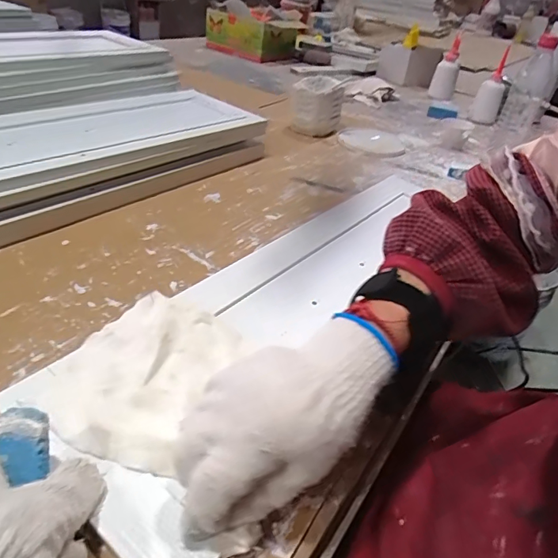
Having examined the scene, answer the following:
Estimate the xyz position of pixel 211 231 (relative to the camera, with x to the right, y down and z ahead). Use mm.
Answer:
(-78, -56, 512)

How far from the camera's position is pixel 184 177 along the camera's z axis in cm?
59.0

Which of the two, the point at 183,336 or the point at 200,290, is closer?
the point at 183,336

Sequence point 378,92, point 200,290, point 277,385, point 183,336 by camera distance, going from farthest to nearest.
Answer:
point 378,92
point 200,290
point 183,336
point 277,385

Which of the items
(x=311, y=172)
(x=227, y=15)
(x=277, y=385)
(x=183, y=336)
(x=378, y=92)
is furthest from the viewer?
(x=227, y=15)

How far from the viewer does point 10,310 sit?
0.373 m

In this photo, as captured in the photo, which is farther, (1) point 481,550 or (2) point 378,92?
(2) point 378,92

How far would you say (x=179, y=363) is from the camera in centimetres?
32.0

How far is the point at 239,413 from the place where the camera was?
8.84 inches

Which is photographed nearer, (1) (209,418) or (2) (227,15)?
(1) (209,418)

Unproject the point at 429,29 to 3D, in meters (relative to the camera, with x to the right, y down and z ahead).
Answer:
(0.797, -1.325, 2.330)

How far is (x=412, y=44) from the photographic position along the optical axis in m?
1.253

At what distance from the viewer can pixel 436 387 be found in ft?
1.410

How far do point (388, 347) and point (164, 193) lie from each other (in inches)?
16.01

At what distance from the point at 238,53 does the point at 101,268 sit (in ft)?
3.693

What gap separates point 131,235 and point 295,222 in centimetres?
19.3

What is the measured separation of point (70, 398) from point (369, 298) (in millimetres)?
207

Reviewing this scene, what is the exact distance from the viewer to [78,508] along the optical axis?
222 millimetres

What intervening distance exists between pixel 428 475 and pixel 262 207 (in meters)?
0.367

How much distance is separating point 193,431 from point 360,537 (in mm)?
169

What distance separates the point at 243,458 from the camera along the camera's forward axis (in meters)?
0.212

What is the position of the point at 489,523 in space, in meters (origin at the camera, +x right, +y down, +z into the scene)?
(0.130, 0.151, 0.275)

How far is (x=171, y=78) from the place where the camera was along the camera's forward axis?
763mm
